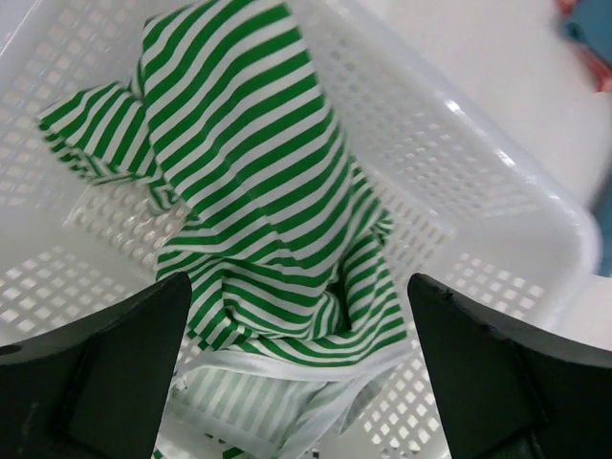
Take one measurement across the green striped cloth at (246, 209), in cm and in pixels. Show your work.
True size ~ 24.0 cm
Edge pixels: (143, 35), (356, 396)
Size in pixels = sqrt((356 - 143)**2 + (396 - 35)**2) = 419 px
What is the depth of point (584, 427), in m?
0.060
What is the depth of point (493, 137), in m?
0.214
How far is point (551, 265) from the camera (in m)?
0.244
